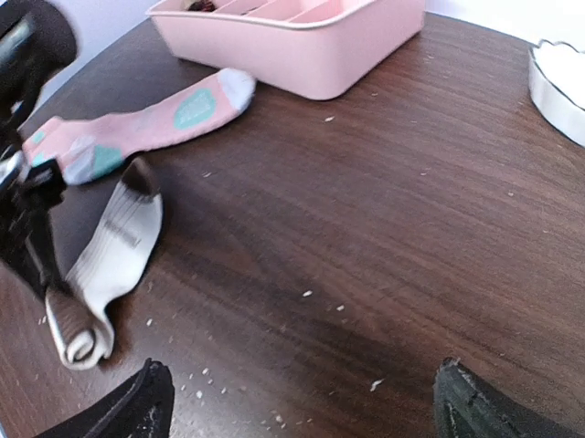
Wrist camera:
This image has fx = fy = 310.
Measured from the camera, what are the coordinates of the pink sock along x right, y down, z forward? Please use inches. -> (-9.2, -3.0, 11.3)
